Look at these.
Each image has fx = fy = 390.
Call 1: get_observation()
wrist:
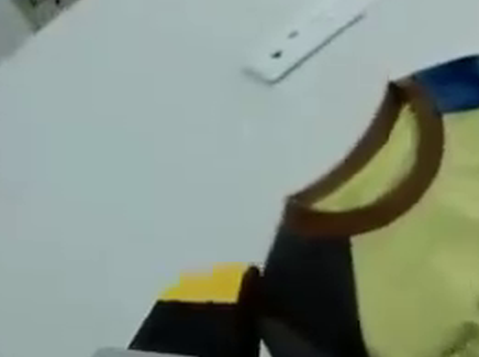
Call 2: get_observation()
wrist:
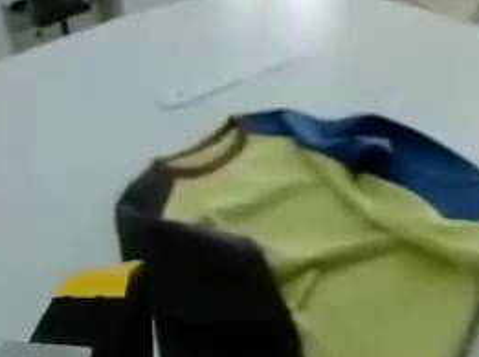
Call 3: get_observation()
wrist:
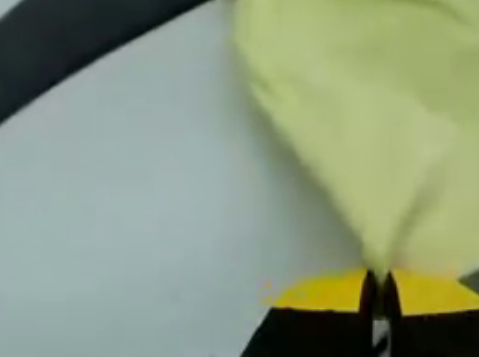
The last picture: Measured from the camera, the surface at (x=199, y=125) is 21.1 cm away.
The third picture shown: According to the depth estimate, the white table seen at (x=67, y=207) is 20.0 cm from the camera.
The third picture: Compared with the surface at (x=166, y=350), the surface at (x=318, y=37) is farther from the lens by 4.9 cm.
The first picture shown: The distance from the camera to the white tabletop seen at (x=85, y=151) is 40.1 cm.
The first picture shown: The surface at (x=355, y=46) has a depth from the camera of 33.8 cm.
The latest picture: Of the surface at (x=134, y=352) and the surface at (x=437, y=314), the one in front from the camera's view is the surface at (x=437, y=314).
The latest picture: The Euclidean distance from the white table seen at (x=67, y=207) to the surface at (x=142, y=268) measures 5.6 cm.
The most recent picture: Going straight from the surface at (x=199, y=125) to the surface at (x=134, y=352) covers 12.2 cm.
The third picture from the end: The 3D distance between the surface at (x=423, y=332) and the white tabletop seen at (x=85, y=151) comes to 35.7 cm.
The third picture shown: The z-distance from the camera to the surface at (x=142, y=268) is 18.3 cm.
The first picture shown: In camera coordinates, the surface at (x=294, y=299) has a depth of 22.5 cm.
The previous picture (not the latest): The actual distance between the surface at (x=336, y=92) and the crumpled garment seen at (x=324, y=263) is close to 33.0 cm.
